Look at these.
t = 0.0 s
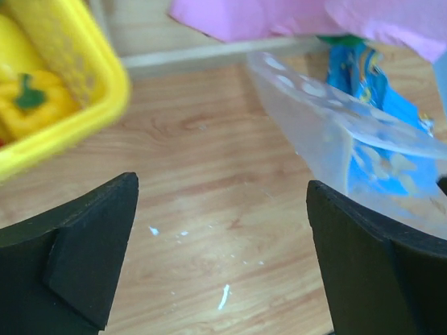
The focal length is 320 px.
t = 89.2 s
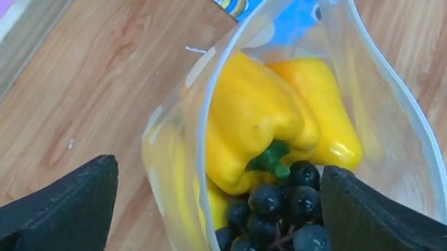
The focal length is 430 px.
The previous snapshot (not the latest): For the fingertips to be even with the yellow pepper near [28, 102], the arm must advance 13.6 centimetres.
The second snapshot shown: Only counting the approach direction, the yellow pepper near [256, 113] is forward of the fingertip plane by 6.2 centimetres.
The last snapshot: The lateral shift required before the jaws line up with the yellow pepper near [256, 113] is 1.9 centimetres right.
